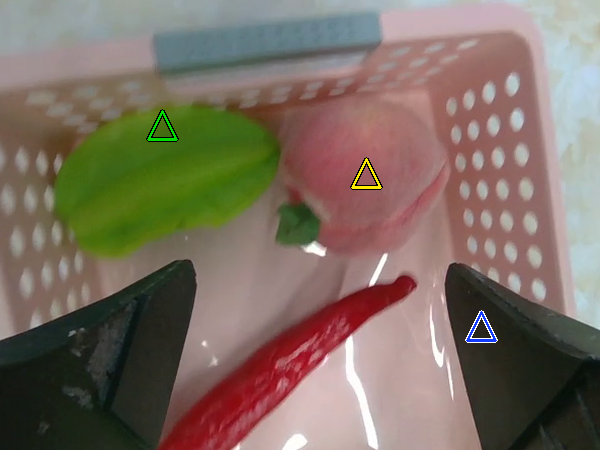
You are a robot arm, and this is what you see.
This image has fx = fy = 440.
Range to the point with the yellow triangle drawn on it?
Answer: 6.8 inches.
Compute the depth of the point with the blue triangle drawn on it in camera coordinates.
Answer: 4.5 inches.
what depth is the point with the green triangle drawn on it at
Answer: 7.2 inches.
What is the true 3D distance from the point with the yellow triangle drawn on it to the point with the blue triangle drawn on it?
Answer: 3.0 inches.
